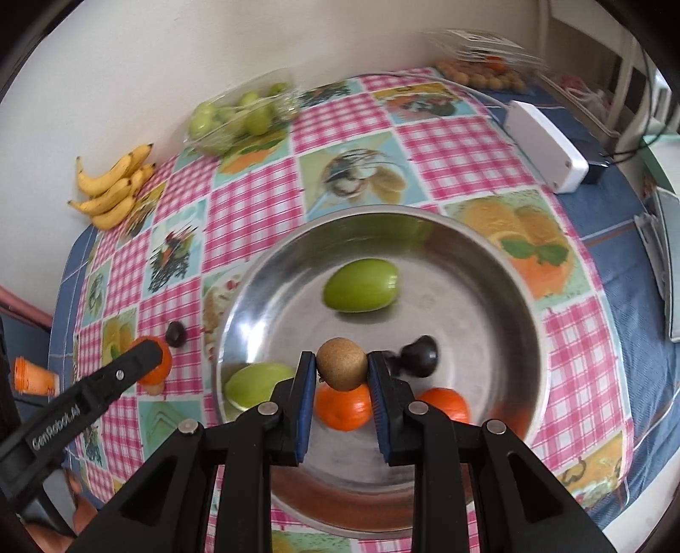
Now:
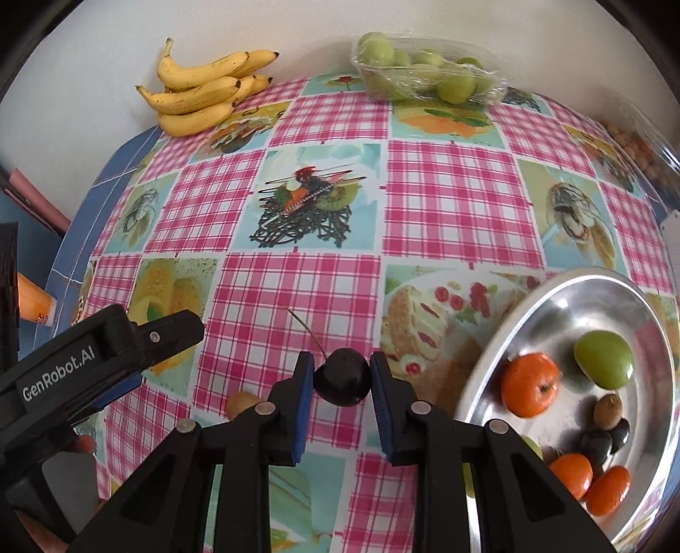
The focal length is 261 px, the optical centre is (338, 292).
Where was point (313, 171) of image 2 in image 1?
[173, 234]
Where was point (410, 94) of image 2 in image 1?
[226, 146]
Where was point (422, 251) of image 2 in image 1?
[221, 262]
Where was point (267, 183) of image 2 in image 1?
[153, 251]
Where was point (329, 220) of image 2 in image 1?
[180, 264]
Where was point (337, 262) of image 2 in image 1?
[182, 287]
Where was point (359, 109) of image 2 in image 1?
[201, 173]
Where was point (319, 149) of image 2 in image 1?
[176, 216]
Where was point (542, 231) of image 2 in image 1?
[309, 206]
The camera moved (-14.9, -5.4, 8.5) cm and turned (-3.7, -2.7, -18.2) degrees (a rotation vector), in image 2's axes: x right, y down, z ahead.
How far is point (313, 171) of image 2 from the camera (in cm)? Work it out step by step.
Match in image 1: (173, 234)
Lens distortion: too large to triangulate
Depth ≈ 21.3 cm
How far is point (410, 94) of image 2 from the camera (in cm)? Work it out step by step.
Match in image 1: (226, 146)
Lens distortion: too large to triangulate
Depth ≈ 21.8 cm
